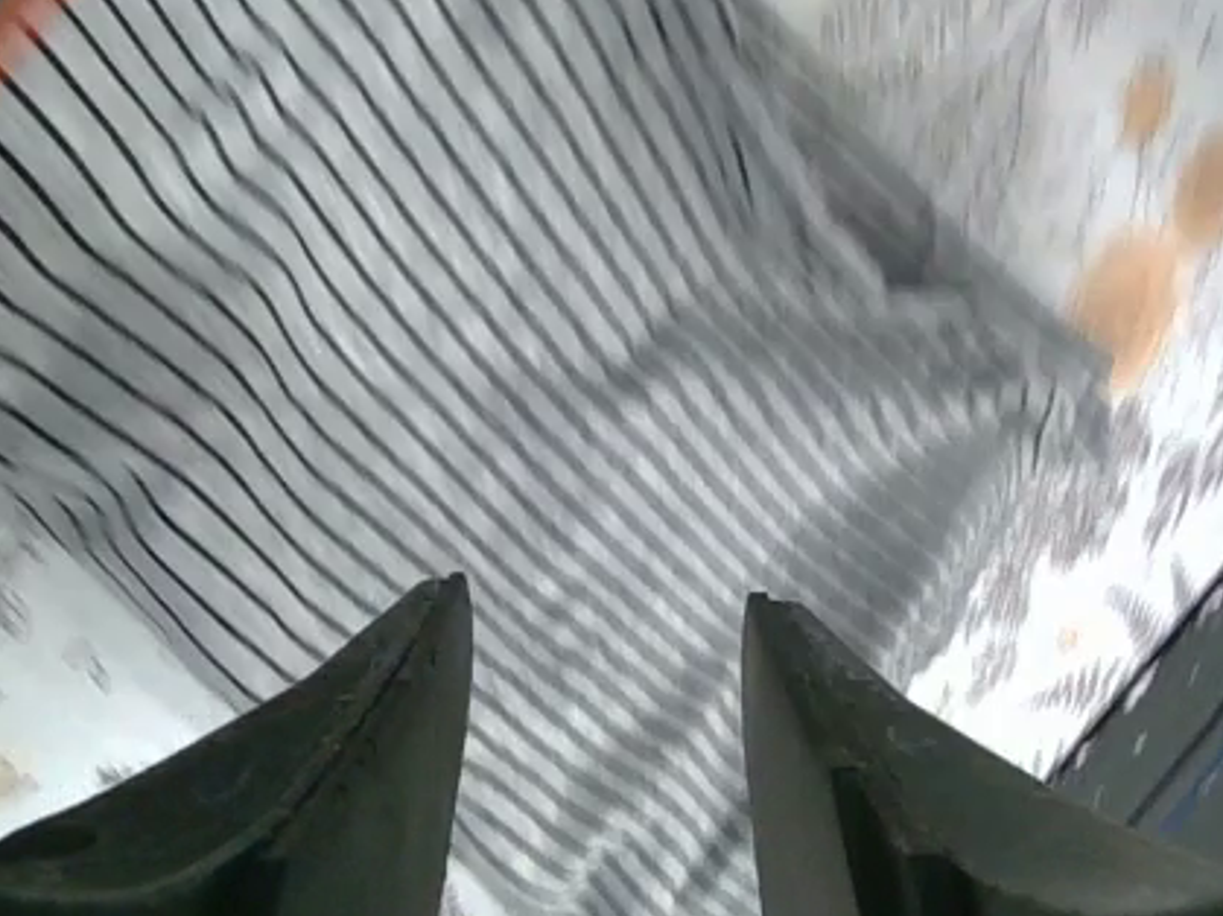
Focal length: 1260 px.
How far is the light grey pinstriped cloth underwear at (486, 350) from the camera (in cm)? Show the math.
Real size ≈ 16.3 cm
Endpoints: (217, 686), (757, 12)
Apparent size = √((757 − 217)² + (686 − 12)²) = 864 px
Distance = focal length × real size ÷ apparent size = 1260 × 16.3 ÷ 864 = 23.8 cm
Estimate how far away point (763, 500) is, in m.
0.28
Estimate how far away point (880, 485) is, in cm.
29.6
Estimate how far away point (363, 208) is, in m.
0.22
